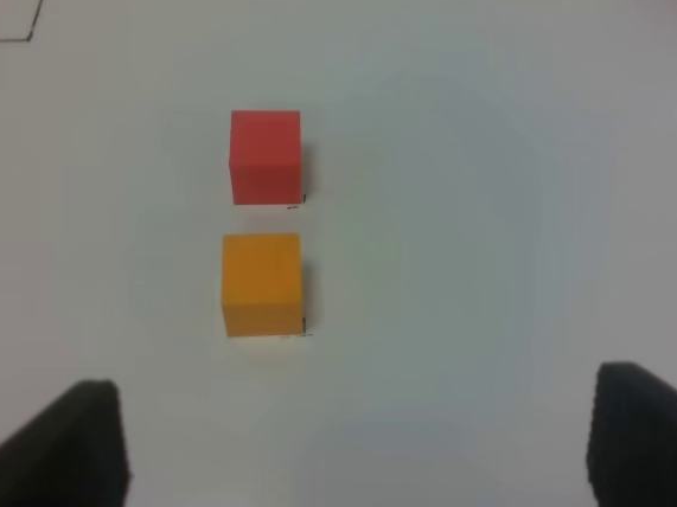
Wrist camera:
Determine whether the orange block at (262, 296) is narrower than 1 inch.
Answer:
nope
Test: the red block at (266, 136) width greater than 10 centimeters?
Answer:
nope
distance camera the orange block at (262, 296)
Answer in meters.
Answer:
0.360 meters
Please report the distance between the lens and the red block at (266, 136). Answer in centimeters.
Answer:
41.9 centimeters
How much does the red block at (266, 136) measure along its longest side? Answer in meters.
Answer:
0.056 meters
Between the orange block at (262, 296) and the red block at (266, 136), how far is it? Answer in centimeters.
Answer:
10.5 centimeters
